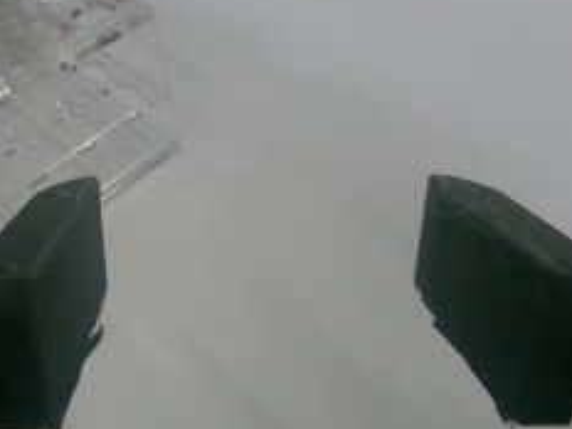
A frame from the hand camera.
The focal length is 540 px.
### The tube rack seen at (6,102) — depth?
16.2 centimeters, roughly.

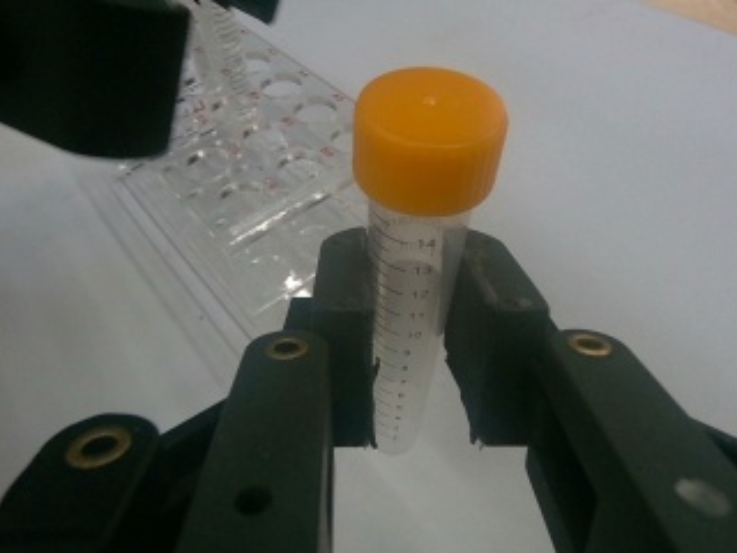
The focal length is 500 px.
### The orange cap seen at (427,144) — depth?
5.4 centimeters, roughly.

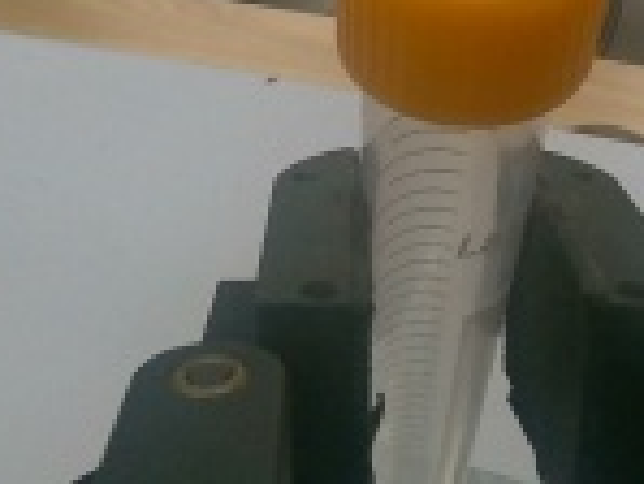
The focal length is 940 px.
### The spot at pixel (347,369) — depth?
7.8 centimeters, roughly.

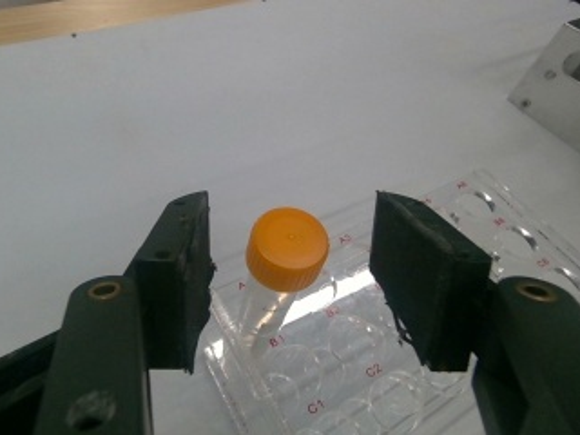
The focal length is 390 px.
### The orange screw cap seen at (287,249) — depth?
10.1 centimeters, roughly.

